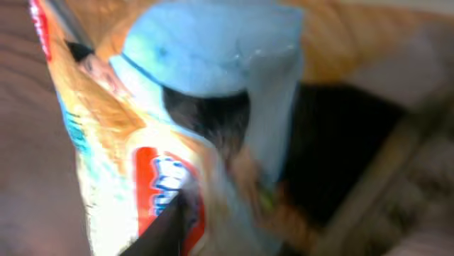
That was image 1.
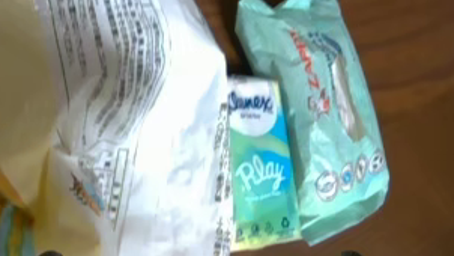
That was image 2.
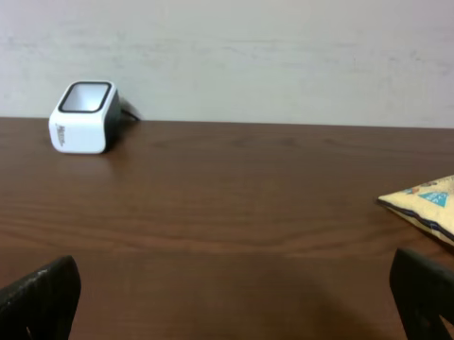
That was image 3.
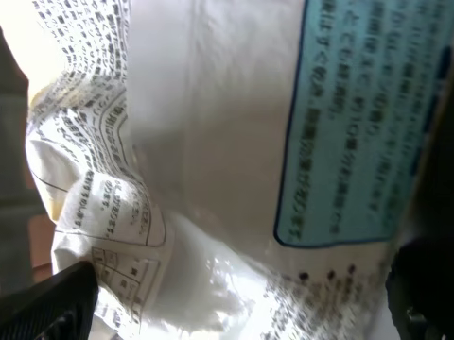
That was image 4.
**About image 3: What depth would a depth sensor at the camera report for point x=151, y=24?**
Roughly 51.9 centimeters.

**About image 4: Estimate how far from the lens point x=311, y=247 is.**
7.1 centimeters, roughly.

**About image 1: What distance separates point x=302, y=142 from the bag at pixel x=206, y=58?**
~4.4 centimeters

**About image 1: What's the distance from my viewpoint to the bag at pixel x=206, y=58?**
Somewhere near 7.6 centimeters.

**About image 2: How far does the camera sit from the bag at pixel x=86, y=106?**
The bag at pixel x=86, y=106 sits about 13.4 centimeters away.

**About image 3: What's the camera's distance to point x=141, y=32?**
I'd estimate 52.6 centimeters.

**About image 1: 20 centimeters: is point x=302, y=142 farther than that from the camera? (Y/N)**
N

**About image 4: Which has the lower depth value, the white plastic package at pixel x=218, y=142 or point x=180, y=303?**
Going with the white plastic package at pixel x=218, y=142.

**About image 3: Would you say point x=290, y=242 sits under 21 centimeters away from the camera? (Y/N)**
N

